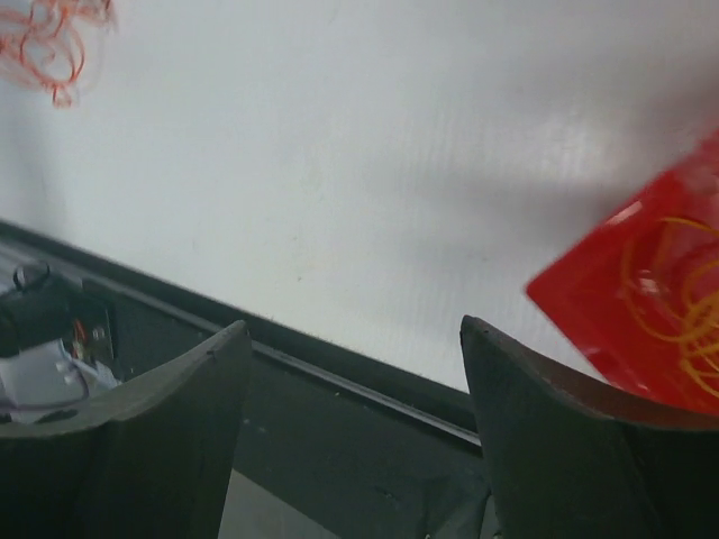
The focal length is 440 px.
**Question:** Could you work out the distance between the spot @ x=629, y=281 and the point at x=479, y=512?
**Answer:** 17.5 cm

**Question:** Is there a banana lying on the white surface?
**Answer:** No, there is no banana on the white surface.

**Question:** Estimate the distance between the camera and the point at x=23, y=286.
**Answer:** 50.2 cm

**Question:** Identify the one closer to the camera: the point at x=624, y=126 or the point at x=445, y=245.
**Answer:** the point at x=624, y=126

**Question:** Looking at this photo, what's the depth of the spot @ x=629, y=281?
**Answer:** 18.0 cm

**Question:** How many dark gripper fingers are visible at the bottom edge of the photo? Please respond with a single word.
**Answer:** Two

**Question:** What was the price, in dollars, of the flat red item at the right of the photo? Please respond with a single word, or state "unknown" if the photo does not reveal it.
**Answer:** Unknown

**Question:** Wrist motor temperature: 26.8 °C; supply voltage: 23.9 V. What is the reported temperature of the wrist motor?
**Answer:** The reported temperature of the wrist motor is 26.8 °C.

